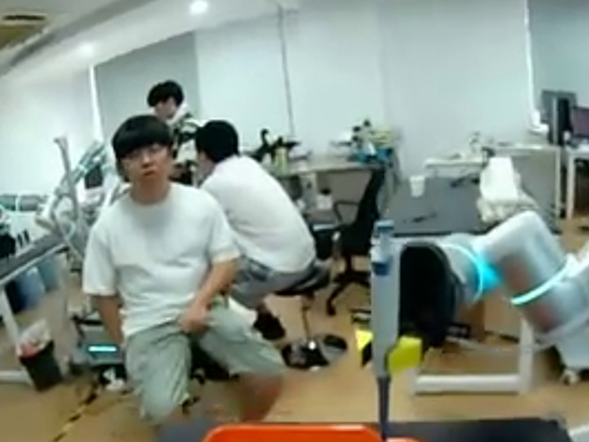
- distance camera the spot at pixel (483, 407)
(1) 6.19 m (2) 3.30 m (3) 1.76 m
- 3
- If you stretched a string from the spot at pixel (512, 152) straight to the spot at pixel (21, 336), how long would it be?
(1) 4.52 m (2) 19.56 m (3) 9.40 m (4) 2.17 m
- 1
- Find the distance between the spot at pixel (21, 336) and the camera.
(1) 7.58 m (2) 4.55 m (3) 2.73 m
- 3
